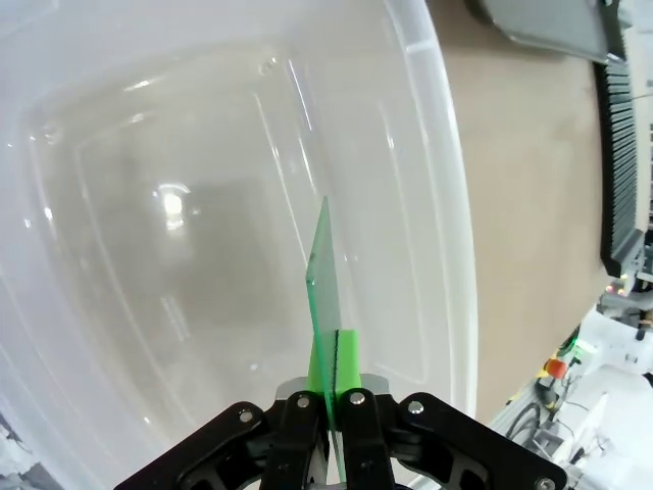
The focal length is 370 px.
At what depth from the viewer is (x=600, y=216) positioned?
0.51 metres

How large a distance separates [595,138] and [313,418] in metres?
0.59

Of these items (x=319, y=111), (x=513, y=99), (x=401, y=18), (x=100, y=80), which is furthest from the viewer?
(x=513, y=99)

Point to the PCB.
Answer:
[324, 296]

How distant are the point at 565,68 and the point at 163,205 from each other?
1.644ft

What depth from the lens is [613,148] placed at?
0.46m

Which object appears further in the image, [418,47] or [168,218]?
[168,218]

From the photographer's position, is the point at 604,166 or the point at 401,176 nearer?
the point at 401,176

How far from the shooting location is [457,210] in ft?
0.55

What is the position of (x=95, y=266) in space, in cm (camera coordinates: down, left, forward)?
(0.9, 13.1, 18.1)

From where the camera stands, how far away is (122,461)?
207mm

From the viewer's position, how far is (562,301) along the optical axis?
1.570 feet

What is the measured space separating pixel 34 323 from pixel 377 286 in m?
0.23

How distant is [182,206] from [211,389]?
12.4 centimetres

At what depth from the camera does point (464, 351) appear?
20.0 cm

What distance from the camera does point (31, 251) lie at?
0.16 metres

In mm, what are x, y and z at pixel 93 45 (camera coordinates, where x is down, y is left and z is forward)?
(-114, 130, 154)

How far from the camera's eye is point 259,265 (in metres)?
0.23
